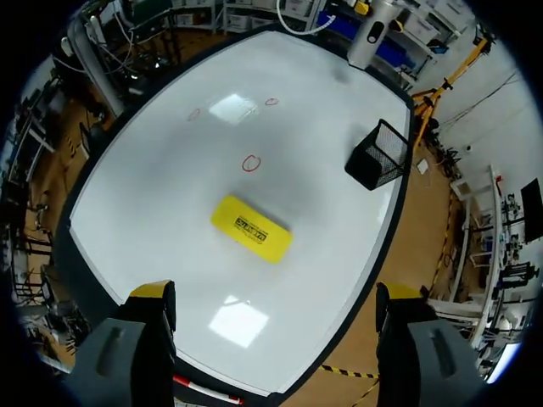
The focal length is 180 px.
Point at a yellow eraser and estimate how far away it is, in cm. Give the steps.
Position in the image: (249, 228)
Edges: (217, 207), (285, 251)
Size in pixels = √((285 − 217)² + (251 − 207)²) = 81 px
True size ≈ 11.0 cm
Depth = focal length × true size ÷ size in pixels = 180 × 11.0 ÷ 81 = 24.4 cm
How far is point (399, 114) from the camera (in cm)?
39.1
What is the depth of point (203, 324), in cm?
21.7
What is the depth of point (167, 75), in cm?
31.3
